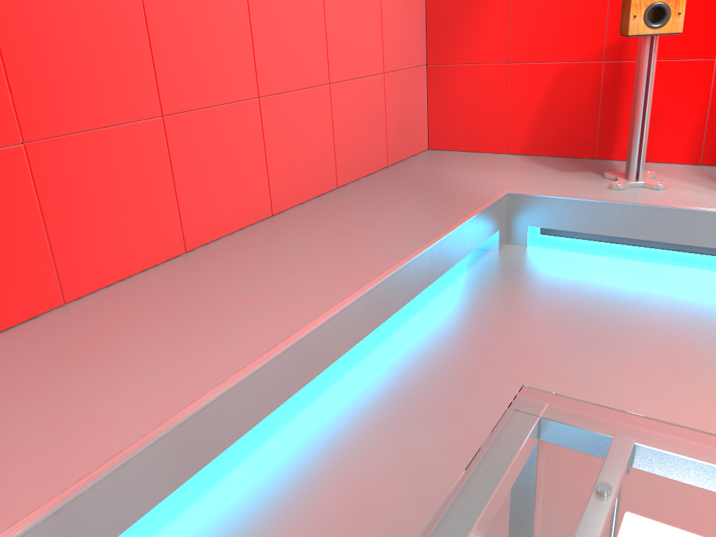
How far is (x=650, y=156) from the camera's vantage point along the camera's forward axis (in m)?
3.18

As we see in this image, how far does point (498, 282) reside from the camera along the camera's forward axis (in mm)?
2509

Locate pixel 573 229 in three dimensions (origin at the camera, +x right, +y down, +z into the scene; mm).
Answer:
(944, -170, 2721)

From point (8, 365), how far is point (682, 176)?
2.83m

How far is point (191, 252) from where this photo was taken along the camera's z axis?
7.59ft

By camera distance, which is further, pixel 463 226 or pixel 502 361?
pixel 463 226

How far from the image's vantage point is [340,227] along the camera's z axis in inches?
97.9

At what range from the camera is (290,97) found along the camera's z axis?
105 inches

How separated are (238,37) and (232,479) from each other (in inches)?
64.8

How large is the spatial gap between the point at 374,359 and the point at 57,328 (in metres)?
0.95

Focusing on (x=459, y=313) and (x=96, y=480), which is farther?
(x=459, y=313)

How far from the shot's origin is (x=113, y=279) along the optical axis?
206cm

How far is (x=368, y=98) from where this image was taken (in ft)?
10.5

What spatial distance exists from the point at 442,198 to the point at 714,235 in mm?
1095

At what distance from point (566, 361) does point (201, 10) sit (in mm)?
1719

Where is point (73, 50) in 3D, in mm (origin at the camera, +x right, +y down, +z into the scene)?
(-837, -640, 1822)

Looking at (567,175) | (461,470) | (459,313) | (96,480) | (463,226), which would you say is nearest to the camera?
(96,480)

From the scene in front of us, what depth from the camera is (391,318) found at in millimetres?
2262

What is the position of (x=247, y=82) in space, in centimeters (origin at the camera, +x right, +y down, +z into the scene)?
(-43, -73, 245)

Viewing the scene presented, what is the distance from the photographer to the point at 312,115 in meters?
2.83

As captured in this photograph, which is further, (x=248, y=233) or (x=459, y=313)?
(x=248, y=233)

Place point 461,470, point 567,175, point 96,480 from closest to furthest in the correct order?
point 96,480 → point 461,470 → point 567,175

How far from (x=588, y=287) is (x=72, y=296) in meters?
1.85
